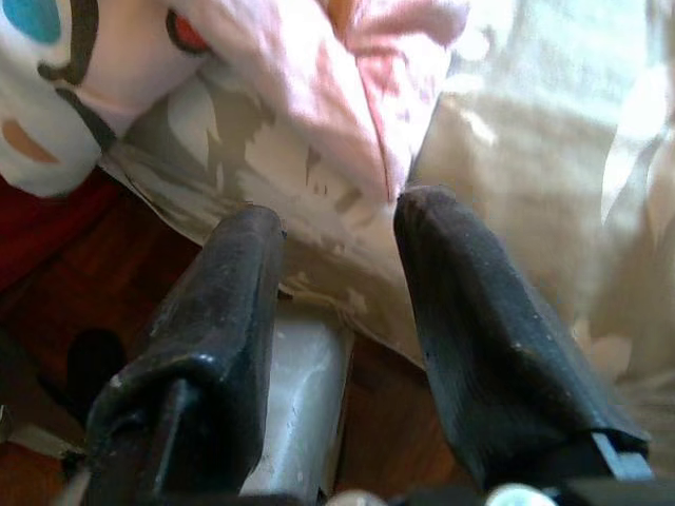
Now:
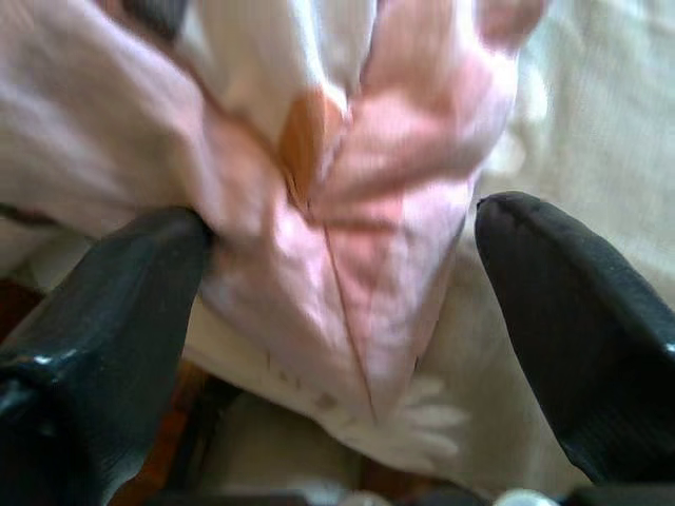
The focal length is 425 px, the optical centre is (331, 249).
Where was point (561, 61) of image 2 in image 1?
out of view
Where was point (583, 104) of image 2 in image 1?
[532, 16]
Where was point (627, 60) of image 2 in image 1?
out of view
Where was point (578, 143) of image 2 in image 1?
[527, 37]
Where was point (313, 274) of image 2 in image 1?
[352, 82]
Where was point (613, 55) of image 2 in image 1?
out of view
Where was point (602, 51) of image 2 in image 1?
out of view
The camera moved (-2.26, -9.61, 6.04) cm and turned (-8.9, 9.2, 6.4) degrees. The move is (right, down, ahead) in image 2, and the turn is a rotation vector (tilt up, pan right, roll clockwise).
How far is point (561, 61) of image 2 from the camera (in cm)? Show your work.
Match in image 1: out of view, so can't triangulate
Depth by eye ≈ 11.2 cm
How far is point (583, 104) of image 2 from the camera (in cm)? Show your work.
Match in image 1: (532, 16)
Lens distortion: small
Without the rotation = (532, 16) rotated by (8.9, -9.2, -6.4) degrees = (439, -80)
Shift in y = -80 - 104 = -184 px
Pixels from centre = -80 - 249 = -329 px
Depth = (focal length * move down - pixels from centre * move ahead) / shift = (425 * (-9.61) - (-329) * 6.04) / (-184) = (-4084.25 - (-1987.16)) / (-184) = -2097.09 / (-184) = 11.4 cm
